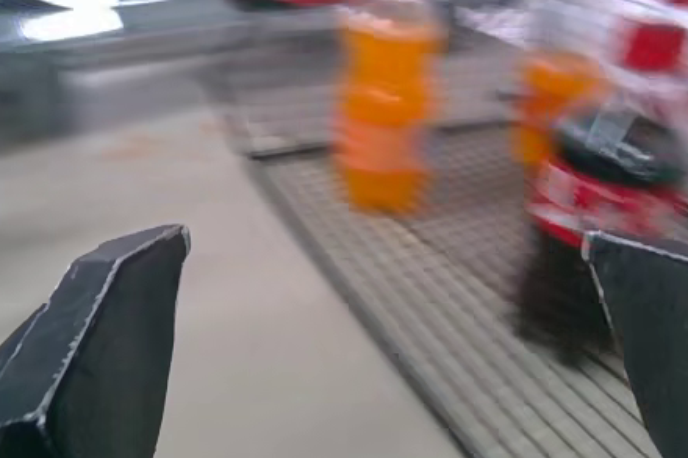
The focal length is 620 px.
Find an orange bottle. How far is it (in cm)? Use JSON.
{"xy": [391, 33], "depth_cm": 34.8}
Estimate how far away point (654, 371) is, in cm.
8.4
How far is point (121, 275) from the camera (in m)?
0.076
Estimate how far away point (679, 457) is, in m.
0.079
